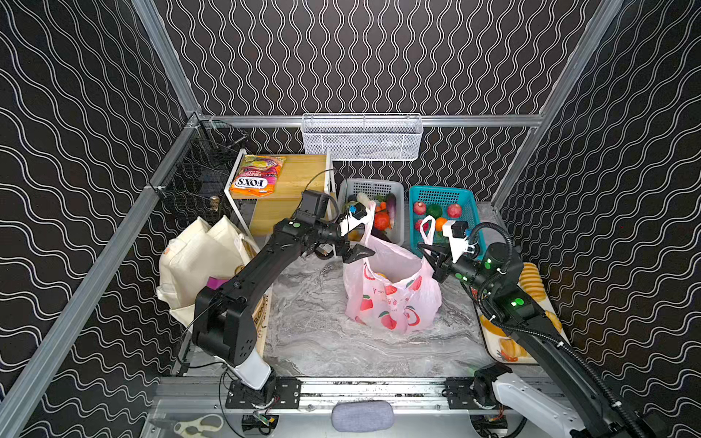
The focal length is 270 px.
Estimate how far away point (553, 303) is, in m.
0.911
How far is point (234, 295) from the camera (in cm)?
46.1
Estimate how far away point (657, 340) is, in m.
0.586
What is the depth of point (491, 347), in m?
0.831
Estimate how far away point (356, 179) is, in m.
1.171
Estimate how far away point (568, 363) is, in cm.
45.3
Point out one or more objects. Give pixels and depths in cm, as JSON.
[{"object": "white handled scissors", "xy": [196, 426], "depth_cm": 70.5}, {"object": "grey foam pad", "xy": [359, 415], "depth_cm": 70.2}, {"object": "orange Fox's candy bag", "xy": [256, 175], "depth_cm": 79.5}, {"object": "aluminium linear rail", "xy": [318, 395], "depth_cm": 77.0}]
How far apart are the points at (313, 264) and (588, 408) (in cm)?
81.1
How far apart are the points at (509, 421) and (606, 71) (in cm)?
96.3
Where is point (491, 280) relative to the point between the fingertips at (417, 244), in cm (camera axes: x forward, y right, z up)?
-15.1, 11.3, -6.6
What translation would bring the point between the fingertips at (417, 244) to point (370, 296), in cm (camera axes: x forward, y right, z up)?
8.8, -11.4, -15.4
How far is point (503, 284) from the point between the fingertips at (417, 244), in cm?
21.9
